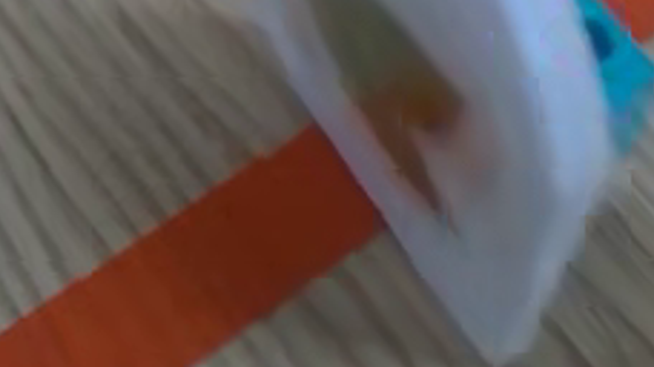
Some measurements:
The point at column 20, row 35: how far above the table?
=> 0.000m
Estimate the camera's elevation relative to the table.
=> 0.148m
